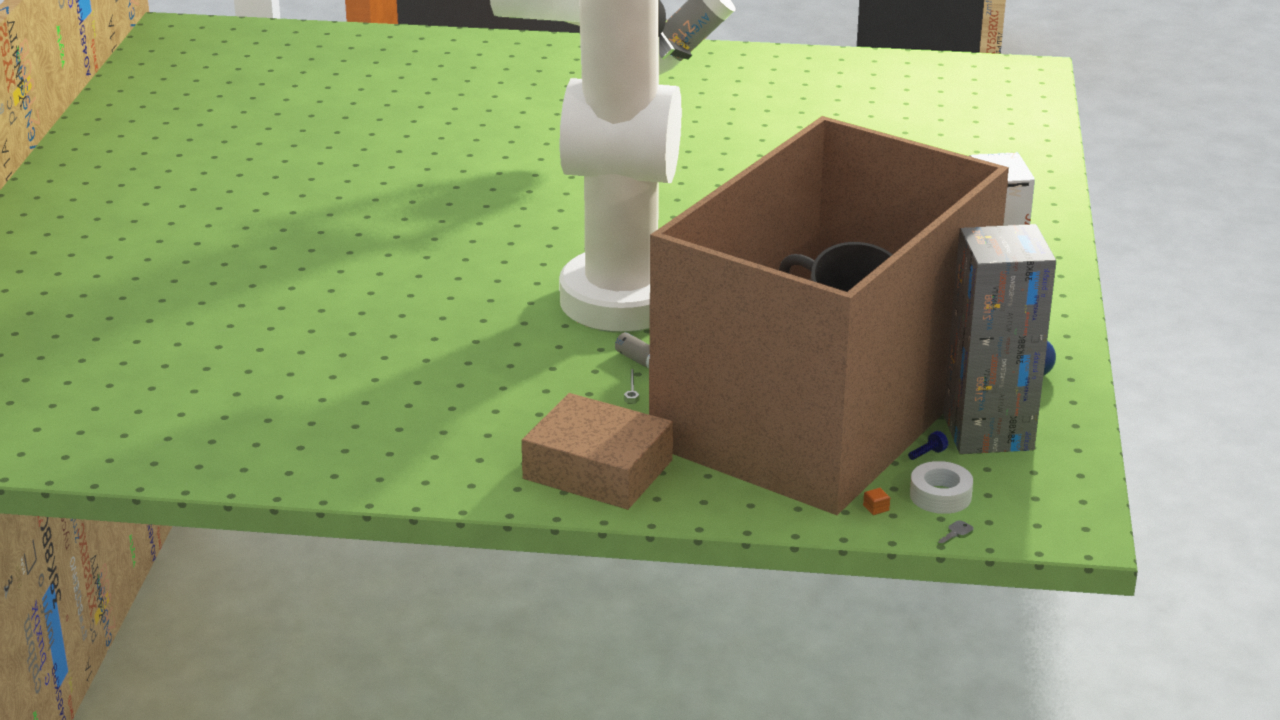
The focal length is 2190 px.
**How far do you reckon the box at (x=597, y=450) is from the bolt at (x=933, y=444)? (Unit: m) Return JSON.**
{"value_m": 0.31}

**Determine whether the roll of tape at (x=940, y=496) is wider than 0.12 m. Return JSON.**
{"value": false}

**how wide the box at (x=597, y=450) is? (Unit: m) Return JSON.**
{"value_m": 0.13}

